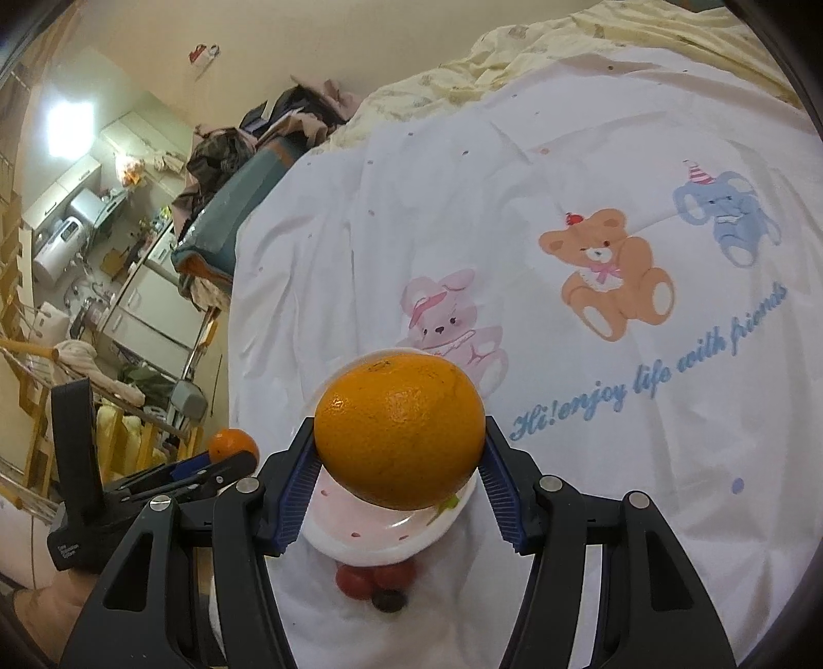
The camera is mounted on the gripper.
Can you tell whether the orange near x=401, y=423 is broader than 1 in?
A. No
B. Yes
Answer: B.
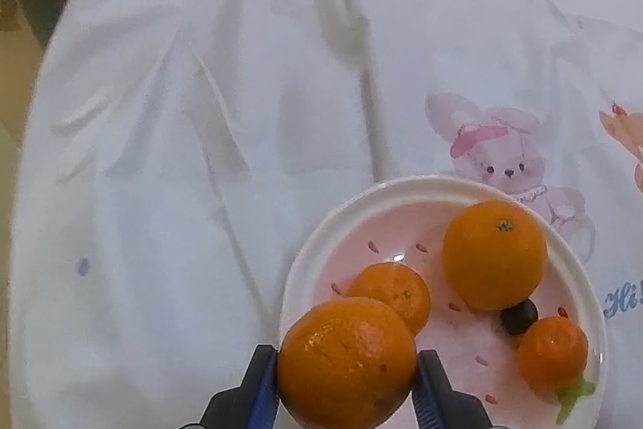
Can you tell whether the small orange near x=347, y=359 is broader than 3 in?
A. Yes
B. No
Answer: B.
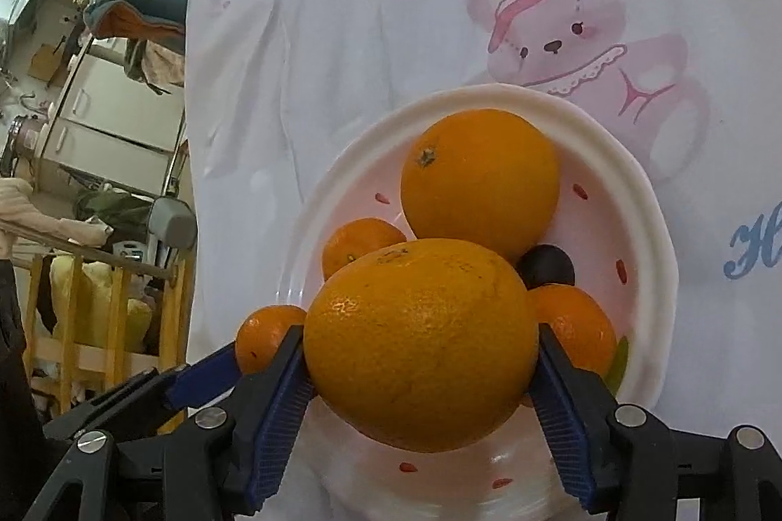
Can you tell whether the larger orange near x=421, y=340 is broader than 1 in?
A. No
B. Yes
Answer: B.
